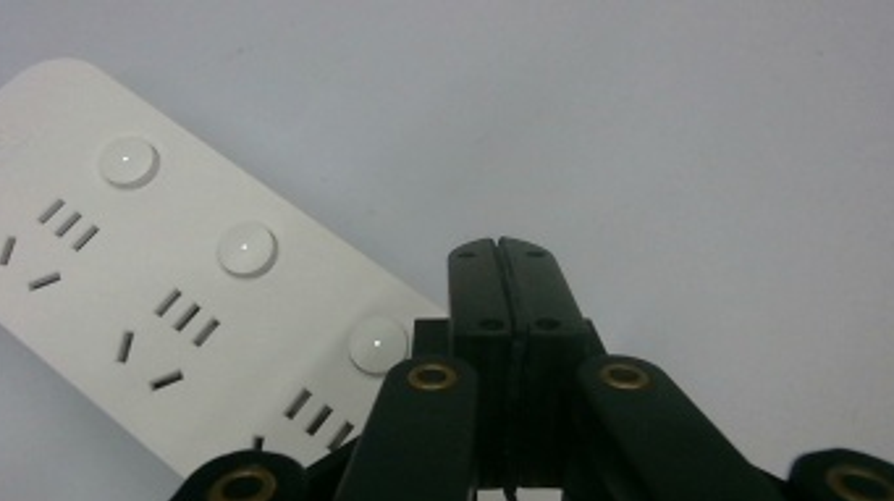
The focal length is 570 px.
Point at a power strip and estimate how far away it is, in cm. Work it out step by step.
Location: (213, 318)
Endpoints: (73, 383), (229, 163)
Apparent span = √((229 - 73)² + (383 - 163)²) = 270 px
Real span ≈ 6.8 cm
Depth = focal length × real span / apparent span = 570 × 6.8 / 270 = 14.4 cm
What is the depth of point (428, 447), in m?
0.063
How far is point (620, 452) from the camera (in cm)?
6.3
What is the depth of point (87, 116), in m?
0.157
